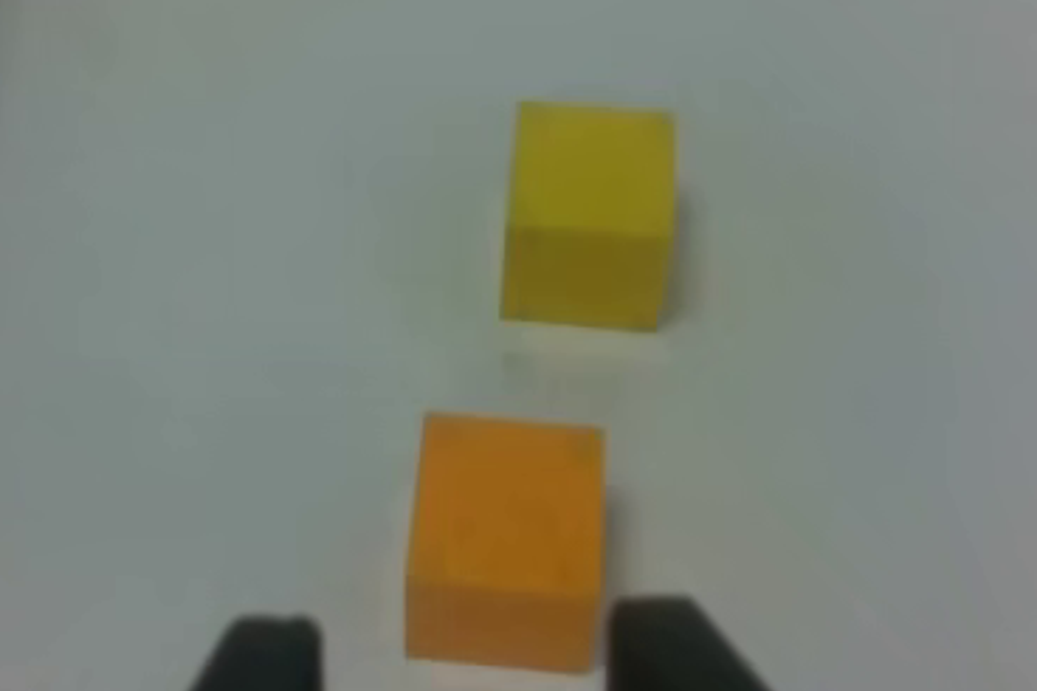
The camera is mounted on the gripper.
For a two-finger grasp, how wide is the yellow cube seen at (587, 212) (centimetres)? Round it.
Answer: It's about 4 centimetres across.
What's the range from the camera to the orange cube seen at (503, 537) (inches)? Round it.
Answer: Approximately 14 inches.
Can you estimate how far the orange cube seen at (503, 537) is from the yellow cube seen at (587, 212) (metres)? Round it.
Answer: That's roughly 0.09 metres.
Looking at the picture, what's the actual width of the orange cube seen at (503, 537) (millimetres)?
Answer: 41 millimetres, roughly.
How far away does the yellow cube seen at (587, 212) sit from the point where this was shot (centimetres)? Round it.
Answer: That's 41 centimetres.
